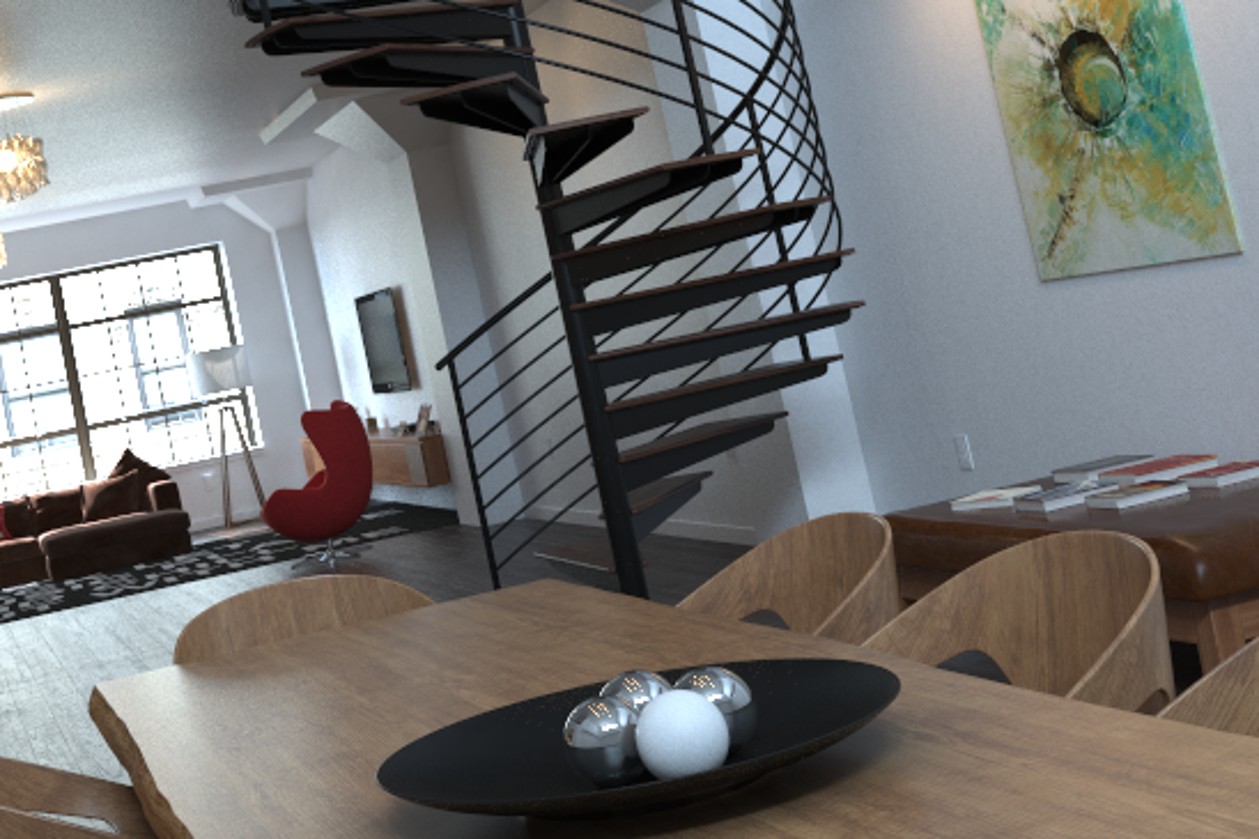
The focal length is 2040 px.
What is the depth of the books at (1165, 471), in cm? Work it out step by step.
Endpoints: (1098, 479), (1217, 460)
True size ≈ 35.7 cm
Size in the image = √((1217 - 1098)² + (479 - 460)²) = 121 px
Distance = focal length · true size / size in the image = 2040 · 35.7 / 121 = 601.9 cm
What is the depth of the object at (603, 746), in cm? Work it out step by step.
Endpoints: (603, 696), (603, 785)
True size ≈ 9.9 cm
Size in the image = 785 - 696 = 89 px
Distance = focal length · true size / size in the image = 2040 · 9.9 / 89 = 226.9 cm
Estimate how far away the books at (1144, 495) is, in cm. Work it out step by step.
Endpoints: (1085, 499), (1189, 494)
True size ≈ 29.2 cm
Size in the image = √((1189 - 1085)² + (499 - 494)²) = 104 px
Distance = focal length · true size / size in the image = 2040 · 29.2 / 104 = 572.8 cm
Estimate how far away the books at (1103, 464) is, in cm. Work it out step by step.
Endpoints: (1050, 480), (1147, 457)
True size ≈ 31.1 cm
Size in the image = √((1147 - 1050)² + (480 - 457)²) = 100 px
Distance = focal length · true size / size in the image = 2040 · 31.1 / 100 = 634.4 cm
